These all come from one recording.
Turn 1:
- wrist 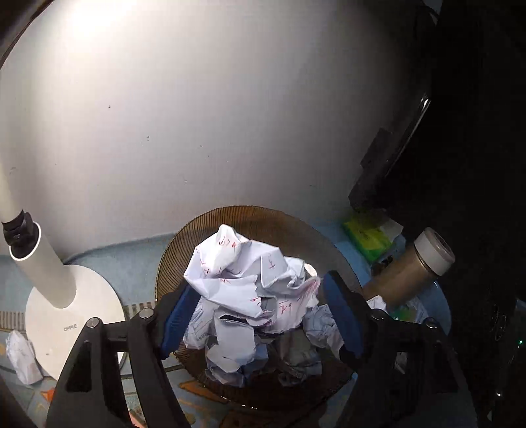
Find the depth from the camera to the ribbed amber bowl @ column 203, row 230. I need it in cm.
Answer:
25.8
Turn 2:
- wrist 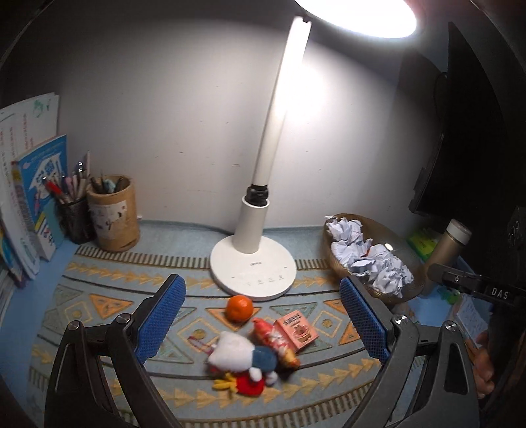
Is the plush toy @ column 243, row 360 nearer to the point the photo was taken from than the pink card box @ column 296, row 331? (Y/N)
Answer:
Y
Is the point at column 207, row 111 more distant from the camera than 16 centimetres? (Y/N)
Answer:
Y
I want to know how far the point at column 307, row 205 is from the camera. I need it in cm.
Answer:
44.4
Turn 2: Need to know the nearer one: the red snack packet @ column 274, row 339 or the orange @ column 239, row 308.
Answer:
red snack packet
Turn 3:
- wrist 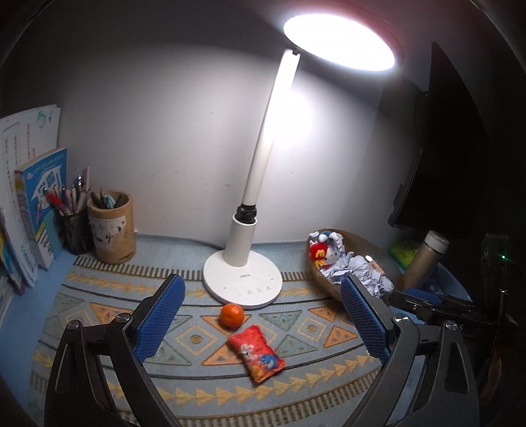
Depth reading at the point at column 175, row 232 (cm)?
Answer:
42.5
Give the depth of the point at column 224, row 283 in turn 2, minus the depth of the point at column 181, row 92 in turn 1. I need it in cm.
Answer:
16.2
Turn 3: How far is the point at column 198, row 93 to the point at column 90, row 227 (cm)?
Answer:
32.0
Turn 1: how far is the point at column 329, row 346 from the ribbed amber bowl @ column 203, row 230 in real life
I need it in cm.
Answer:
21.7
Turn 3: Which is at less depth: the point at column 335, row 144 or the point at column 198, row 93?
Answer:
point at column 198, row 93
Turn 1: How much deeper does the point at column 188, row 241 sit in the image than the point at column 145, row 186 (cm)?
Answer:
4.1
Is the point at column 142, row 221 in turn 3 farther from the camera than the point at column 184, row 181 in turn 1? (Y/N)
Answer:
Y
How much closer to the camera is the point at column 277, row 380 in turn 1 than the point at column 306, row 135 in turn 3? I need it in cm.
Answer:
22.0
